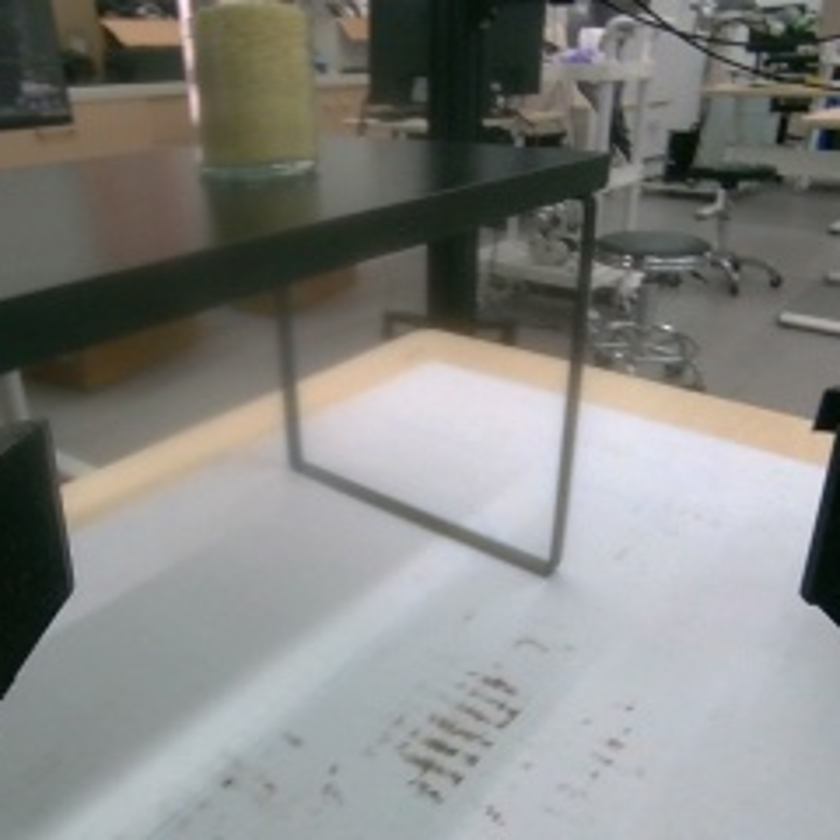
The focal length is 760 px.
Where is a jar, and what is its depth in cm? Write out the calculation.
Pixel: (250, 92)
Opposite edges: (189, 93), (314, 79)
Size in pixels = √((314 − 189)² + (93 − 79)²) = 126 px
Actual size ≈ 4.5 cm
Distance = focal length × actual size / size in pixels = 760 × 4.5 / 126 = 27.1 cm
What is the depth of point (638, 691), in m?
0.340
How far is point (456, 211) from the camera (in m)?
0.253
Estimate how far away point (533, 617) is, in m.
0.385
